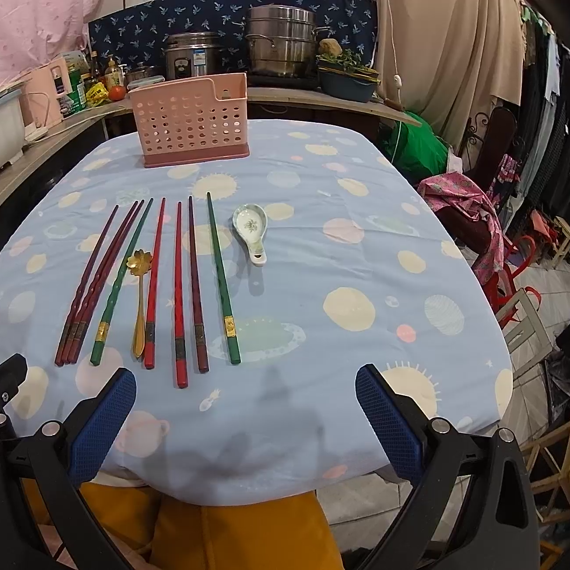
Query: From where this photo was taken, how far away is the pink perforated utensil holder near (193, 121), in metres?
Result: roughly 0.359 m
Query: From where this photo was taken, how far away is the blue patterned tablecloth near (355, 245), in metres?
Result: roughly 0.275 m
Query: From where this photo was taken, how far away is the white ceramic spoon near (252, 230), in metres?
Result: roughly 0.287 m
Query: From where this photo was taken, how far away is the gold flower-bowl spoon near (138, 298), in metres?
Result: roughly 0.239 m
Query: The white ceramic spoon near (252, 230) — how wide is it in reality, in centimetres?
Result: roughly 3.1 cm
